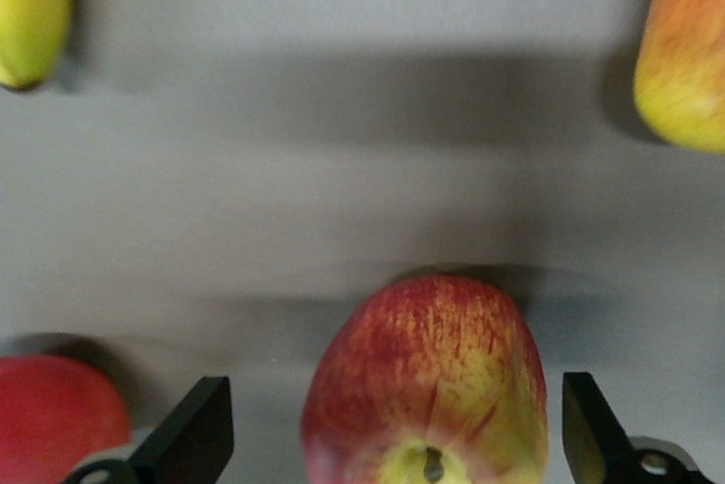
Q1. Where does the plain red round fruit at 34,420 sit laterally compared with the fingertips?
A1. left by 11.6 centimeters

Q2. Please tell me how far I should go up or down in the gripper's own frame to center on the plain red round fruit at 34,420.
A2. down by 1.6 centimeters

